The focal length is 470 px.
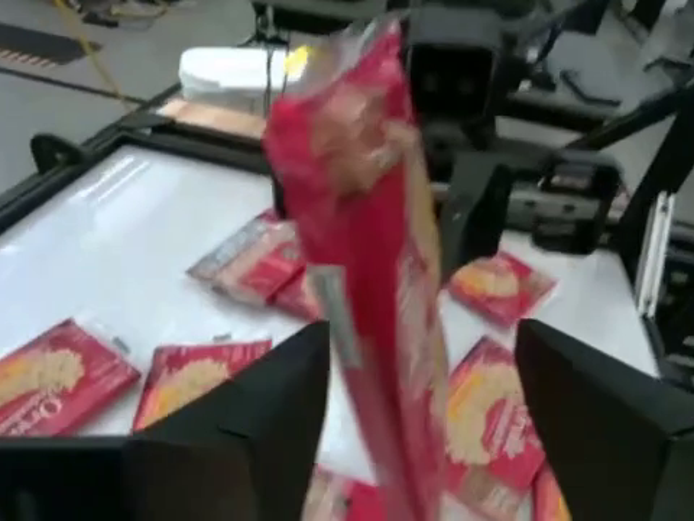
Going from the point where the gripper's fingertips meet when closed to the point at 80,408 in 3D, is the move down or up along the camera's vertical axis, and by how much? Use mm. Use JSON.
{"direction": "down", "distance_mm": 95}

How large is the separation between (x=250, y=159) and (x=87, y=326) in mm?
332

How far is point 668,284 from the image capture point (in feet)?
2.079

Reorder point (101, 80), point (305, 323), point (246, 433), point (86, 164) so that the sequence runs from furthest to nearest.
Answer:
point (101, 80)
point (86, 164)
point (305, 323)
point (246, 433)

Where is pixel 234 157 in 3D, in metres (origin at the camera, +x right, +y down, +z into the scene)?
(-0.162, -0.150, 0.696)

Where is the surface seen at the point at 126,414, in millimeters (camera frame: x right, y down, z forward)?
(-179, 126, 393)

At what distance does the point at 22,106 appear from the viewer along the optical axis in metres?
2.651

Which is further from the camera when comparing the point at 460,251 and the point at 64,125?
the point at 64,125

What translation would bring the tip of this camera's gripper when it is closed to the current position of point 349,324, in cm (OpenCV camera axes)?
(-1.7, -0.5, 0.1)

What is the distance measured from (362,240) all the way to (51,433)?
36.6cm

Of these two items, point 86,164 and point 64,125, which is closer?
point 86,164

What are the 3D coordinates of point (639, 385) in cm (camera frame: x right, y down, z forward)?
(4.5, 1.9, 6.8)

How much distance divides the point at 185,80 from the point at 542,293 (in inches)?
56.02

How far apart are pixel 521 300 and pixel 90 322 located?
0.444 m

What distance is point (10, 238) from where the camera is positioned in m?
0.540

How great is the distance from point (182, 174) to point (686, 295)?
2.397ft

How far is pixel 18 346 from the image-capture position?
0.433 meters

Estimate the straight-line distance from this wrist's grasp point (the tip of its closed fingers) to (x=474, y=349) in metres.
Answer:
0.372

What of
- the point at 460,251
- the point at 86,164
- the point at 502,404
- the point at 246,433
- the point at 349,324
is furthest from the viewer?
the point at 86,164

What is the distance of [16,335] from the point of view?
0.442 m

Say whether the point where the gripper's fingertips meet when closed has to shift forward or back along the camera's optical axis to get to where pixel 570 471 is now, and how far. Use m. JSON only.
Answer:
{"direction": "back", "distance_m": 0.029}

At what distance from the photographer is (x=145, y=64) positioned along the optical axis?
327.2 cm

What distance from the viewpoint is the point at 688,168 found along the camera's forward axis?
0.524 m

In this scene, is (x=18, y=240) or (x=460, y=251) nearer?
(x=460, y=251)

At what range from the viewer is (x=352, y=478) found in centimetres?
35.7

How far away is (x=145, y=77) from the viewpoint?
3.108 metres

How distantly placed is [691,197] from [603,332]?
263.2 centimetres
